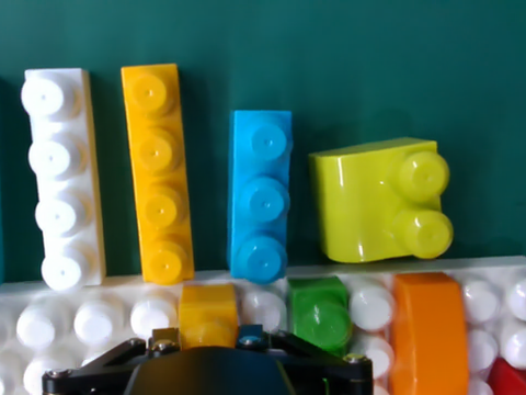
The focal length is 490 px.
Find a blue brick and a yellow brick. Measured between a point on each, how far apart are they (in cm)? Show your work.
Blue brick: at (260, 136), depth ~ 25.1 cm
Yellow brick: at (150, 81), depth ~ 26.2 cm
Difference in the image plane ~ 6.5 cm
Depth difference = 26.2 - 25.1 = 1.1 cm
Straight-line distance = sqrt(difference in the image plane**2 + depth difference**2) = sqrt(6.5**2 + 1.1**2) = 6.6 cm
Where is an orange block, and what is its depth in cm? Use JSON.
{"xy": [429, 327], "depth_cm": 27.9}
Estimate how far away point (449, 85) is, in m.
0.31
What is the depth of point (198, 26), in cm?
29.5
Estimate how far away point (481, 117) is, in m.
0.31
